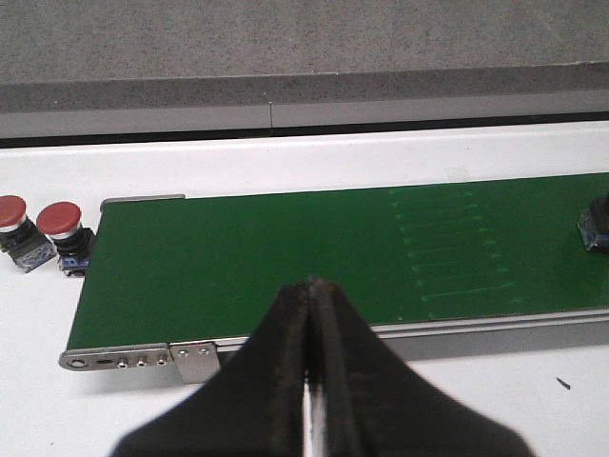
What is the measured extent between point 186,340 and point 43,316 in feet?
0.57

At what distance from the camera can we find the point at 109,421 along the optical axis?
1.240ft

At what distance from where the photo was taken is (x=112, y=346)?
0.35 meters

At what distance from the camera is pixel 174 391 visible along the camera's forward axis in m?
0.39

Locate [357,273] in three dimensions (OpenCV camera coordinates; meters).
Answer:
(0.044, 0.056, 0.392)

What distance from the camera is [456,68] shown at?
0.56 m

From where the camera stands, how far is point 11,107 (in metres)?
0.55

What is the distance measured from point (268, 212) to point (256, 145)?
0.19 metres

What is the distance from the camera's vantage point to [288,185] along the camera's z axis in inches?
21.82

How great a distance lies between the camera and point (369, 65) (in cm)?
55.9

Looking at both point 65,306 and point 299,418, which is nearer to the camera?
point 299,418

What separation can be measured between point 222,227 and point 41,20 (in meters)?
0.43

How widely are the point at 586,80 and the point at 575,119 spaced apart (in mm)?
69

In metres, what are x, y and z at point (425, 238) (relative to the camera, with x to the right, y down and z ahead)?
(0.108, 0.028, 0.417)

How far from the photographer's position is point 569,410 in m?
0.39

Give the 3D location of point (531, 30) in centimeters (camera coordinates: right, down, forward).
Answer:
(29.6, -23.2, 61.7)

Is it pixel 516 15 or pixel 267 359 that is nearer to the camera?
pixel 267 359

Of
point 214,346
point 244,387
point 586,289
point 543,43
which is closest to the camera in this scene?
point 244,387

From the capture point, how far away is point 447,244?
41.4 cm

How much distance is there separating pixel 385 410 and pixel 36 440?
15.97 inches

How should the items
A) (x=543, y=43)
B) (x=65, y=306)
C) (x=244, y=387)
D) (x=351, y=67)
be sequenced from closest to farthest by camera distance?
1. (x=244, y=387)
2. (x=65, y=306)
3. (x=351, y=67)
4. (x=543, y=43)

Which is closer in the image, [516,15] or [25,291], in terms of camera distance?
[25,291]

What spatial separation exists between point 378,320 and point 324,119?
0.32 metres
